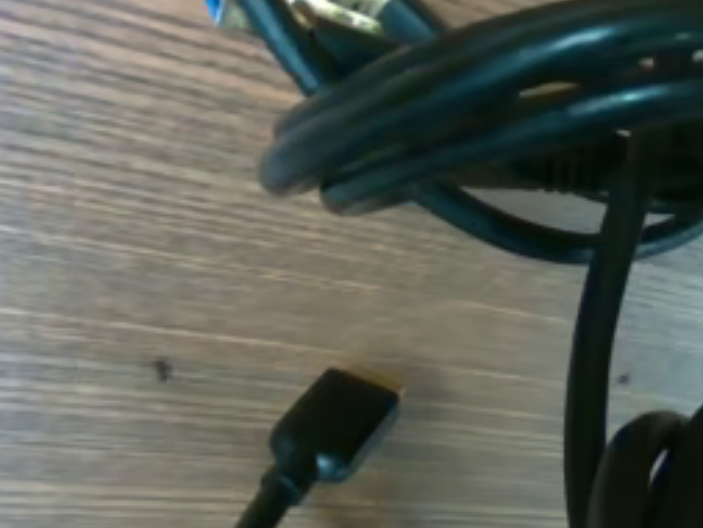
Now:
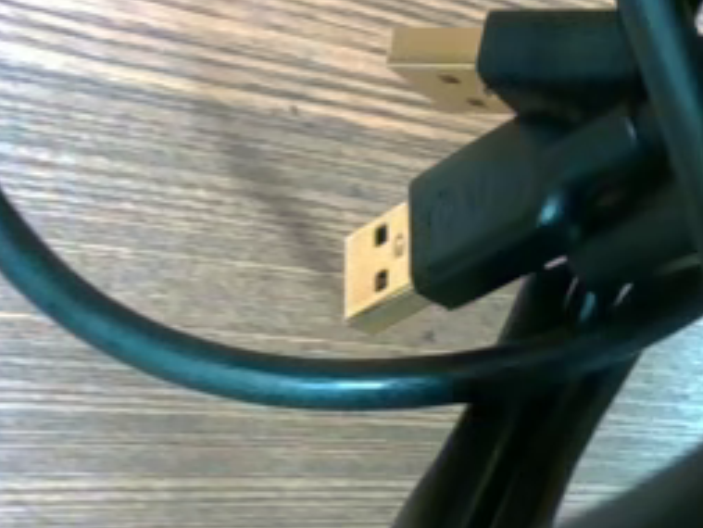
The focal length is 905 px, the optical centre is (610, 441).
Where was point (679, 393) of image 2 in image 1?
out of view
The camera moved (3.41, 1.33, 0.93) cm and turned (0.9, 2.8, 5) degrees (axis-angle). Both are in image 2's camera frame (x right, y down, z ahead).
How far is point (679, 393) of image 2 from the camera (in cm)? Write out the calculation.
Same point in image 1: out of view, so can't triangulate
Depth by eye: about 25.1 cm
